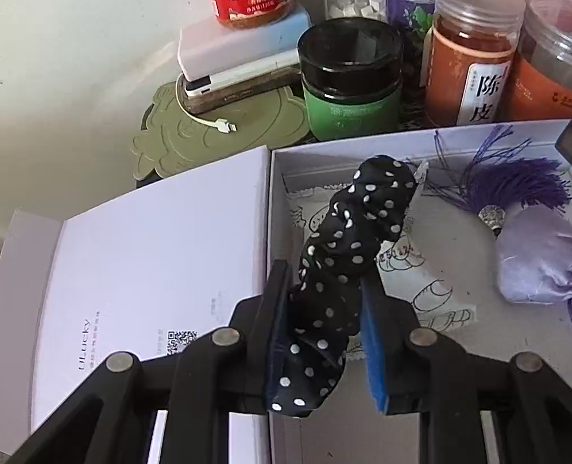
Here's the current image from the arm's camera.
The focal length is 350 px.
How far does the camera sit from the spot at (105, 251)? Report lengths in centimetres. Roughly is fine. Say it as you would aloud.
Twenty-three centimetres
How far does the camera sit from the spot at (363, 84)? Report lengths in centimetres. Roughly is fine. Say it as you would aloud.
Twenty centimetres
How far does the camera sit from the spot at (238, 431)? Report lengths in centimetres. Roughly is fine. Say it as you would aloud.
Thirteen centimetres
How far does the camera sit from the spot at (169, 3)? Report lengths in centimetres. Roughly is fine. Say it as you would aloud.
Twenty-seven centimetres
How far does the camera sit from the spot at (329, 371)? Report lengths in centimetres. Roughly is fine. Say it as you would aloud.
Eleven centimetres
How far does the camera sit from the spot at (281, 213)? Report lengths in centimetres. Roughly is fine. Say it as you would aloud.
Nineteen centimetres
